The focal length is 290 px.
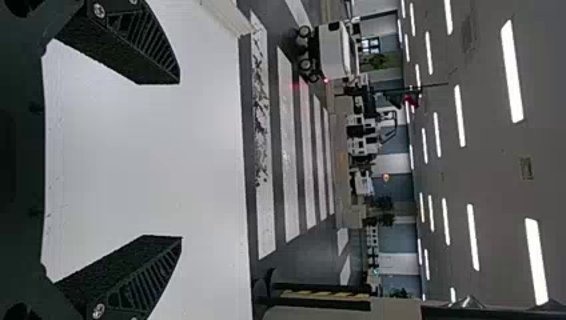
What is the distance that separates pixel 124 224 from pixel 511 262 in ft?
16.56

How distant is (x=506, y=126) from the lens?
12.541 feet

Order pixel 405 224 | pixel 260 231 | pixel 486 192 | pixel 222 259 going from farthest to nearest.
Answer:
pixel 405 224, pixel 486 192, pixel 260 231, pixel 222 259

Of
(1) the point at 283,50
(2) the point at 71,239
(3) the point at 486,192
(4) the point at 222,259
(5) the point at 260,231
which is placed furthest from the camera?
(3) the point at 486,192

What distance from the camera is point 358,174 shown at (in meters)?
8.84

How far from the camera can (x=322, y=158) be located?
5.45 m

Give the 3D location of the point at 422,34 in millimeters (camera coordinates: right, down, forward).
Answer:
(4108, -3809, 8771)

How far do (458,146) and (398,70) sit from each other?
7584 mm

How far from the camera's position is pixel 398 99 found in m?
6.17

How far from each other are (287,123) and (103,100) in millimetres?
3254

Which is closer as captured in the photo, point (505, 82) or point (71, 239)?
point (71, 239)

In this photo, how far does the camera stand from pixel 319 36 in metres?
4.23

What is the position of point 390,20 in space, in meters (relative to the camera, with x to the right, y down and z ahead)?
(4.519, -6.082, 12.663)

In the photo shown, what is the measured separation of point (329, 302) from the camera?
6.883 feet

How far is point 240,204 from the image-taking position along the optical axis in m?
0.59

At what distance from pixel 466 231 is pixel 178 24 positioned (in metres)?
6.95

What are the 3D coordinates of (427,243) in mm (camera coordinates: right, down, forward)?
(5221, 3157, 10738)

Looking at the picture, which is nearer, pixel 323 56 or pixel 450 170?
pixel 323 56

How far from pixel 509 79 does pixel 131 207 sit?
448.8cm

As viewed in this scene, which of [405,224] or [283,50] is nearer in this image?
[283,50]

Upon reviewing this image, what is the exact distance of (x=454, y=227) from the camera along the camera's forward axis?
681.4 centimetres

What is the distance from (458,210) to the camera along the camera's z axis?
21.205ft

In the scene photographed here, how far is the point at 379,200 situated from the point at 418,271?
3.34 metres
